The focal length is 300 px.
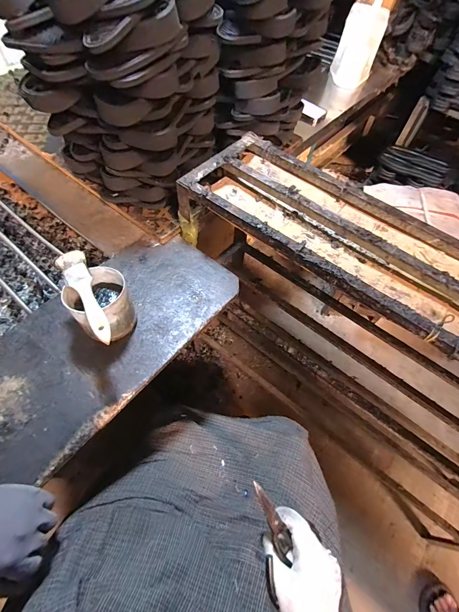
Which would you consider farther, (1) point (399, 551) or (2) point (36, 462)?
(1) point (399, 551)

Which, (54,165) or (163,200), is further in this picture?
(54,165)

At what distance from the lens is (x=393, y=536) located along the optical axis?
101.7 cm

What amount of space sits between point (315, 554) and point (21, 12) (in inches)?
34.47

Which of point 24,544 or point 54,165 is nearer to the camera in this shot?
point 24,544

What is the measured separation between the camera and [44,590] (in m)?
0.361

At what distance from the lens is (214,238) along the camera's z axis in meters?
1.146

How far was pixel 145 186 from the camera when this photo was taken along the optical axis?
64.4 cm

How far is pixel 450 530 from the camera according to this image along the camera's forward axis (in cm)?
83.2

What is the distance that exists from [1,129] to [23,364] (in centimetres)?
73.7

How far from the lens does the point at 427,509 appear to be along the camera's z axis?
2.821ft

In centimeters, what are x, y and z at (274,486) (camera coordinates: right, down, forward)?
(7.8, 31.2, 51.6)

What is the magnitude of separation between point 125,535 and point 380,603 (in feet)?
3.349

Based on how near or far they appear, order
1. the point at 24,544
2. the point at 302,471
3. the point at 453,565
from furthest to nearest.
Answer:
the point at 453,565 → the point at 302,471 → the point at 24,544

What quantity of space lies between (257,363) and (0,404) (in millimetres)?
957

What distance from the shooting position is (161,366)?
49.1 centimetres

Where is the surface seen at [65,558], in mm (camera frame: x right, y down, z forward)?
(-216, 332, 393)

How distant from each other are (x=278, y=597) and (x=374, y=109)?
9.084ft

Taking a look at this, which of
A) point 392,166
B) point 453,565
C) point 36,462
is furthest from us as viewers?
point 392,166

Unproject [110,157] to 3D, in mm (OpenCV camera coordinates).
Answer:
(-226, -281, 565)

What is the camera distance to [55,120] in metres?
0.530

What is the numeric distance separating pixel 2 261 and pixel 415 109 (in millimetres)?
1797

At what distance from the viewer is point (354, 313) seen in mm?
791
